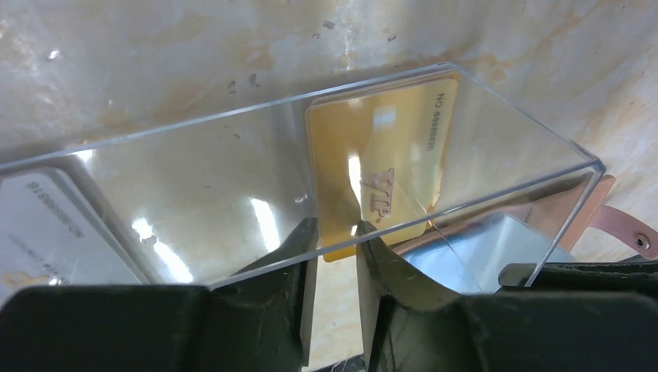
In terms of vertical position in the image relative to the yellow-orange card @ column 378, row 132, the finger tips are further down.
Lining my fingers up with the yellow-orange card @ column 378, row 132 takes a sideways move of 1.7 centimeters right.
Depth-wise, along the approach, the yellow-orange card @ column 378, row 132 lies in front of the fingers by 1.7 centimeters.
